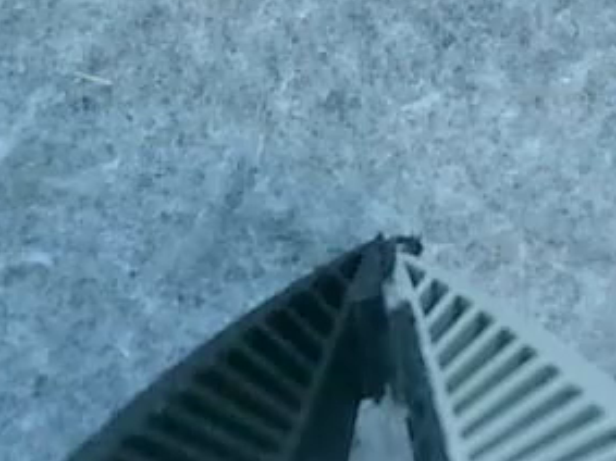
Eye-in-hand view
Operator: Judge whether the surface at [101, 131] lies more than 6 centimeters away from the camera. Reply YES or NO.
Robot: YES
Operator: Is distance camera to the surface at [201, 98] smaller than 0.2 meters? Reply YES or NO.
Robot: YES
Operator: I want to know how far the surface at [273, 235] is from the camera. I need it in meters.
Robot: 0.139 meters
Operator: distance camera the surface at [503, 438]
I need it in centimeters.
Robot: 9.1 centimeters
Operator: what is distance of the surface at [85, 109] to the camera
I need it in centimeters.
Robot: 14.5 centimeters
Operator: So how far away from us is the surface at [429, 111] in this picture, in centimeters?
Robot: 13.5 centimeters
